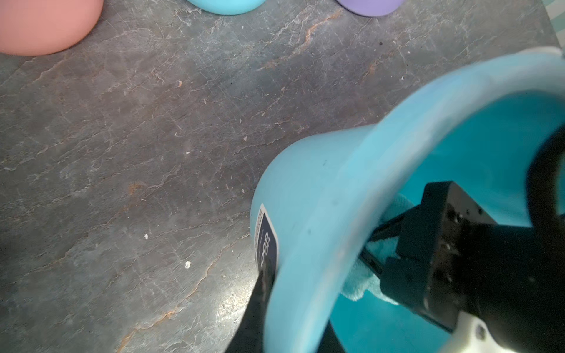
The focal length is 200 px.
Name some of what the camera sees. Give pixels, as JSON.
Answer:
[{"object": "pale aqua cloth", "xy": [356, 285]}]

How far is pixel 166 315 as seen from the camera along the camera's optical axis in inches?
9.39

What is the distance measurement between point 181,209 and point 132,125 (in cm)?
12.1

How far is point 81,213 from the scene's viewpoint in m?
0.236

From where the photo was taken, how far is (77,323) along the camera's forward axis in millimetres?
224

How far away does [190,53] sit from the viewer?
27.7 cm

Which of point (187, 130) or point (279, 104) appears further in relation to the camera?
point (279, 104)

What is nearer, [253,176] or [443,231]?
[443,231]

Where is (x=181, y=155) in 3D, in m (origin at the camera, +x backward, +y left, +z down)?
(-0.261, 0.136, -0.020)

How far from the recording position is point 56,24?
0.741ft

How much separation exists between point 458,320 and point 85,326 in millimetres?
353

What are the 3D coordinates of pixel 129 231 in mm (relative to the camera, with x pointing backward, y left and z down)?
(-242, 190, 69)

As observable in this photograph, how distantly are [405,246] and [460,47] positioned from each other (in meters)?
0.426

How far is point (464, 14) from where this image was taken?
36.5 cm

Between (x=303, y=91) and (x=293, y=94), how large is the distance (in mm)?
16

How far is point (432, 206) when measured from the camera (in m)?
0.116

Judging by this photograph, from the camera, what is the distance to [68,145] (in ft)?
0.793

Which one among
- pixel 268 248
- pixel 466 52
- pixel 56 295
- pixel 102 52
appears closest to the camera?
pixel 268 248
